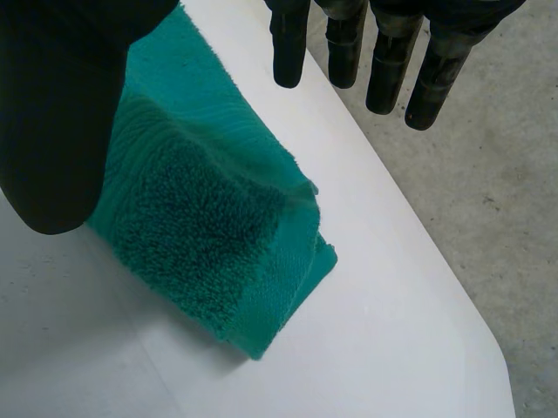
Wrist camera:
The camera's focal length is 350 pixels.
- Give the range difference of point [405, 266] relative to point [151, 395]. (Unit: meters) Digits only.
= 0.286
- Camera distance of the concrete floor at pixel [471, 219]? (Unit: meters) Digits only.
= 0.561
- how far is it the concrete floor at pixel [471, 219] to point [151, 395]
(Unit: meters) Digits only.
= 0.571
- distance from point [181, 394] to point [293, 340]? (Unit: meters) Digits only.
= 0.079
